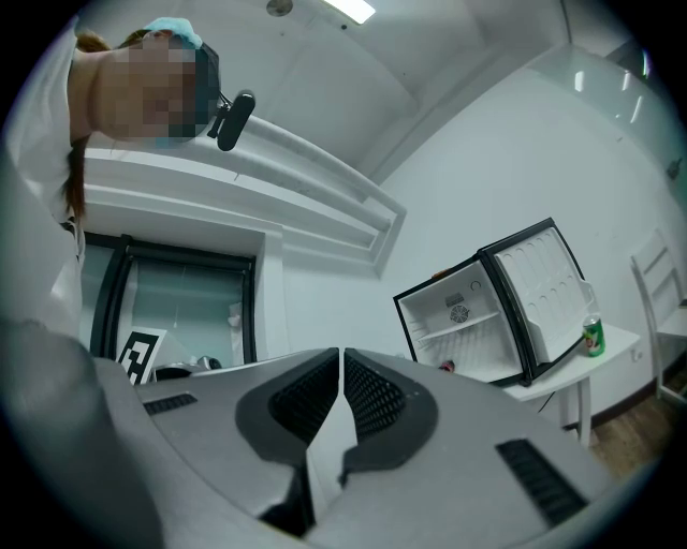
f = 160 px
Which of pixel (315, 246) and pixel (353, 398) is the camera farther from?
Pixel (315, 246)
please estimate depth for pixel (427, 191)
~1.20 meters
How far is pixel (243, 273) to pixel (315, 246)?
~0.56 meters
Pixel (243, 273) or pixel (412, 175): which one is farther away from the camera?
Pixel (412, 175)
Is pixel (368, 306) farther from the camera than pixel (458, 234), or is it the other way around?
Pixel (368, 306)
